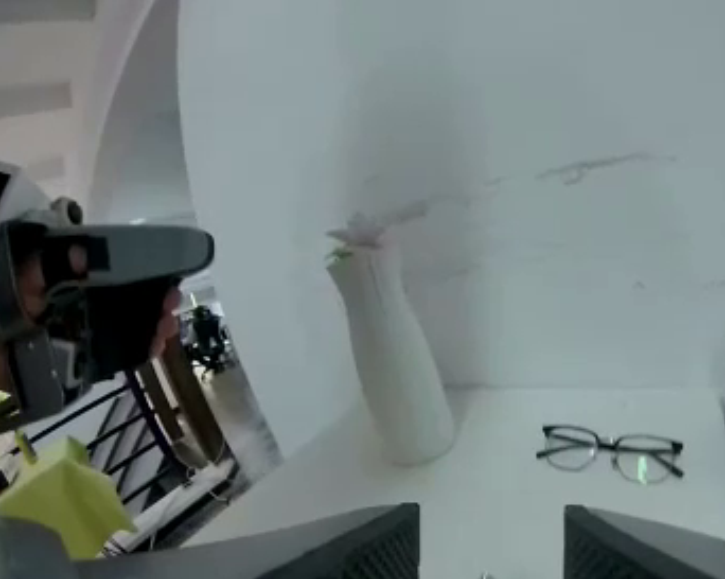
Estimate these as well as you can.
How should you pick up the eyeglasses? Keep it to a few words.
Gently by the frame, avoiding the lenses

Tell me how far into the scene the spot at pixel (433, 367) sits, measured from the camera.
13.9 in

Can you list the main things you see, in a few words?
Vase, eyeglasses, white surface, gripper jaws, dark device, yellow-green object, railing

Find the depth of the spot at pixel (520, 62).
13.4 in

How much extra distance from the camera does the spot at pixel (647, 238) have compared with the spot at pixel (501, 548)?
3.4 in

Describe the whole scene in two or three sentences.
A pale vase stands on a white surface against a scuffed white wall, with a pair of dark-framed eyeglasses lying to its right. On the left, a hand is partly visible by a dark device, and beyond it are a yellow-green object and a black railing. Two dark, ridged gripper jaws reach in from the bottom edge.

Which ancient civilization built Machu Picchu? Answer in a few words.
The Inca

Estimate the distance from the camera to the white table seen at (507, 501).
8.8 in

